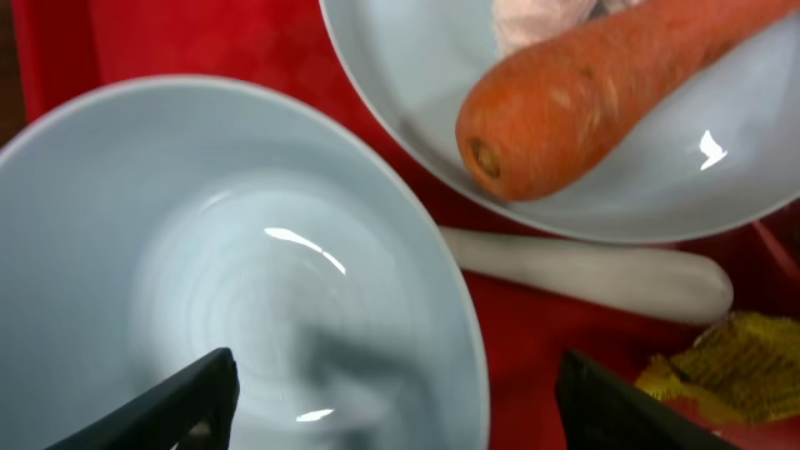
Pushing the yellow wrapper over toward the orange carrot: right or left, camera view?

Left.

Judging by the camera image, is 'the gripper is not to the right of the yellow wrapper' false or true?

True.

To centre the orange carrot, which direction would be counterproductive to pan, left or right?

Left.

